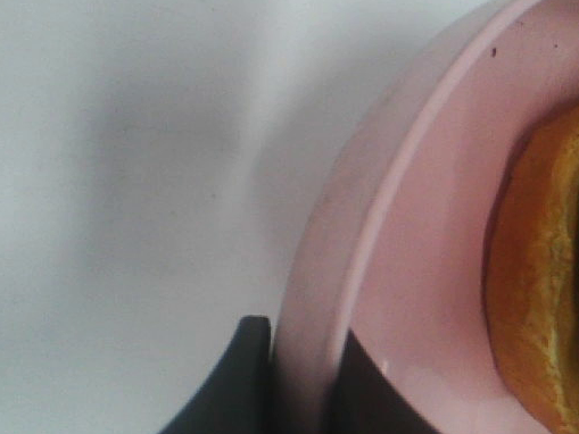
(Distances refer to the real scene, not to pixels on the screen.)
Let me check the distance from the spot at pixel column 312, row 165 to the spot at pixel column 506, row 395. Reply in plain English. -> That's roughly 9.5 cm.
Could you work out the distance between the spot at pixel column 56, row 192 and the spot at pixel column 356, row 51? Reply in plain English. -> That's roughly 11.7 cm.
Measure how far the spot at pixel column 101, row 0 and the spot at pixel column 48, row 268 are from each other. Reply in plain English. -> Close to 7.7 cm.
What's the range from the camera to the spot at pixel column 312, row 165? Reply in plain English. -> About 20.1 cm.
Check: the spot at pixel column 101, row 0 nearer than 20 cm to camera? -> Yes
Give the depth of the spot at pixel column 356, row 51 relative to the camera. Reply in plain English. -> Somewhere near 21.0 cm.
Tell me the distance from the viewpoint to the spot at pixel column 371, row 141. Reply in plain English. -> Roughly 10.2 cm.
